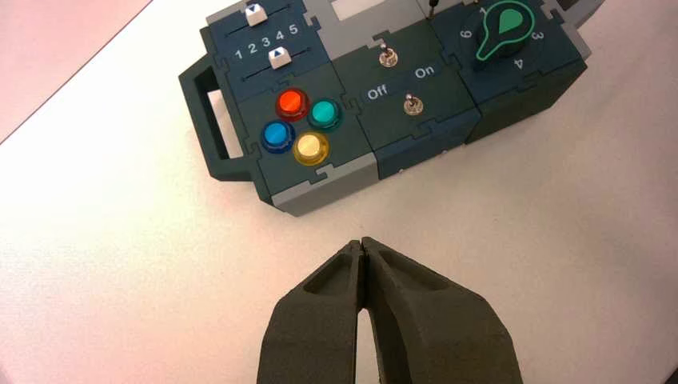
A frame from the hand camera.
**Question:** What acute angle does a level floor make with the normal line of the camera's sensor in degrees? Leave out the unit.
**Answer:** 76

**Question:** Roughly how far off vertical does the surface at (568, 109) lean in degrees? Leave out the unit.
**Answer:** 90

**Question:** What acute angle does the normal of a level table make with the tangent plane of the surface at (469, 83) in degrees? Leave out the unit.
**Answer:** 87

